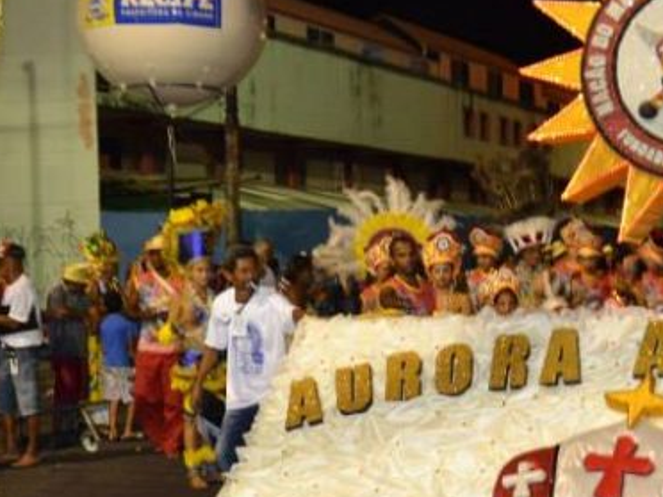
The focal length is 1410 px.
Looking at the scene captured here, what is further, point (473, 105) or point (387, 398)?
point (473, 105)

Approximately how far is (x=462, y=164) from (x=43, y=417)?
31140mm

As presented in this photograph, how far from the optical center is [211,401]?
37.8 feet

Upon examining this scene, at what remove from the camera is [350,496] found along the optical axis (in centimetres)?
722

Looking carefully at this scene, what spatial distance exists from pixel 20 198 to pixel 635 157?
18438 millimetres

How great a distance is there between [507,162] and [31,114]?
77.2 ft

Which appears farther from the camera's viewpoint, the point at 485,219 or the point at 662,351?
the point at 485,219

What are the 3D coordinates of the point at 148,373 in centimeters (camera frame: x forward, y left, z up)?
(1252, 163, -111)

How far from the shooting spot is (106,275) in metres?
15.3

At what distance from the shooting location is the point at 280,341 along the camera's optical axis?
942 cm

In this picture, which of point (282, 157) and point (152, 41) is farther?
point (282, 157)

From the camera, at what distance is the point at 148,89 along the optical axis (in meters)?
11.2

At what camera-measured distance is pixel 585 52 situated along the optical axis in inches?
295

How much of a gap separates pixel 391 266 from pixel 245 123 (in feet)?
75.5

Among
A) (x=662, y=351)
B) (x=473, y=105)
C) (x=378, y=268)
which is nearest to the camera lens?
(x=662, y=351)

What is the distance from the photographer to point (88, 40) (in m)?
10.9

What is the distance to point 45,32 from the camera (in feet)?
80.0

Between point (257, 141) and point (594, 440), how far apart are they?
95.6 feet

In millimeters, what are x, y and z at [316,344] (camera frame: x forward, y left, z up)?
(7817, 84, -537)

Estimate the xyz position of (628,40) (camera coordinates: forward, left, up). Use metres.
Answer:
(7.45, -1.56, 1.10)

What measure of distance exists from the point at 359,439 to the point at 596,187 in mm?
1843

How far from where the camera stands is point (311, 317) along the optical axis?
26.3ft

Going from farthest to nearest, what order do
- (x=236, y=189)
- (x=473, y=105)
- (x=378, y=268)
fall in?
(x=473, y=105), (x=236, y=189), (x=378, y=268)
